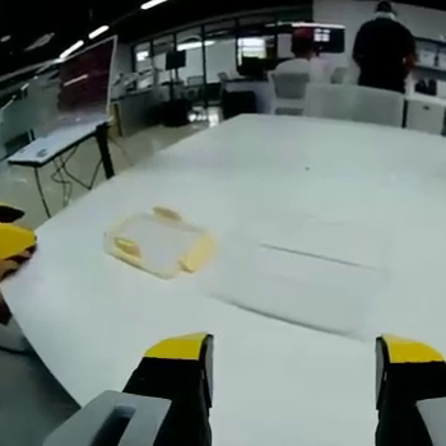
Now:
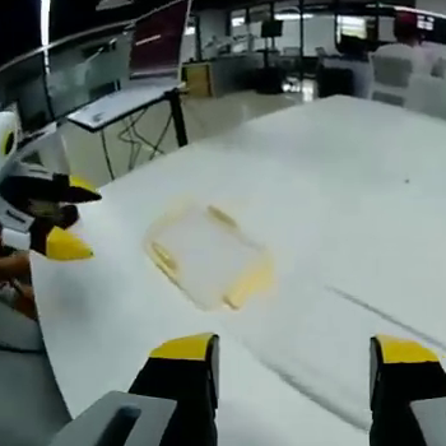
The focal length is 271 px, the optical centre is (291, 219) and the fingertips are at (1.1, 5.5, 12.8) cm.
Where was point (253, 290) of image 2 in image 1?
[203, 258]
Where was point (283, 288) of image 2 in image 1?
[226, 252]
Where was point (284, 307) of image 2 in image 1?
[230, 264]
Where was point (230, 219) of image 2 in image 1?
[174, 214]
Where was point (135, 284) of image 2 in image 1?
[104, 275]
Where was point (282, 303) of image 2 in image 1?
[228, 262]
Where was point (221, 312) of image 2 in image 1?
[181, 277]
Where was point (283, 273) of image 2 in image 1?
[224, 242]
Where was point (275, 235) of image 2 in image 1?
[212, 220]
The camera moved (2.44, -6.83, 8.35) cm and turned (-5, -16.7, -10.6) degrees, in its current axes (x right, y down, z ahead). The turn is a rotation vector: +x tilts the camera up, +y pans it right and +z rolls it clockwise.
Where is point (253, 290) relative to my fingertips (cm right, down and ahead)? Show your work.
In image 1: (203, 258)
Lens distortion: small
Without the rotation = (203, 258) rotated by (5, 16.7, 10.6) degrees = (282, 224)
Shift in y = 224 − 290 = -66 px
Pixels from centre = 224 − 219 = 5 px
Depth = (focal length × move down − pixels from centre × move ahead) / shift = (271 × (-6.83) − 5 × 8.35) / (-66) = (-1850.93 − 41.75) / (-66) = -1892.68 / (-66) = 28.7 cm
Right of the camera ≈ -4.1 cm
Down from the camera ≈ 7.8 cm
Offset = (right, down, depth) − fingertips = (-4.1, 7.8, 28.7) − (1.1, 5.5, 12.8) = (-5.2, 2.3, 15.9) cm
Between the fingers? no
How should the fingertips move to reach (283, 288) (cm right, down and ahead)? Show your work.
In image 1: (226, 252)
Lens distortion: small
Without the rotation = (226, 252) rotated by (5, 16.7, 10.6) degrees = (303, 223)
Shift in y = 223 − 288 = -65 px
Pixels from centre = 223 − 219 = 4 px
Depth = (focal length × move down − pixels from centre × move ahead) / shift = (271 × (-6.83) − 4 × 8.35) / (-65) = (-1850.93 − 33.4) / (-65) = -1884.33 / (-65) = 29.0 cm
Right of the camera ≈ -0.8 cm
Down from the camera ≈ 7.6 cm
Offset = (right, down, depth) − fingertips = (-0.8, 7.6, 29.0) − (1.1, 5.5, 12.8) = (-1.9, 2.1, 16.2) cm
Between the fingers? no
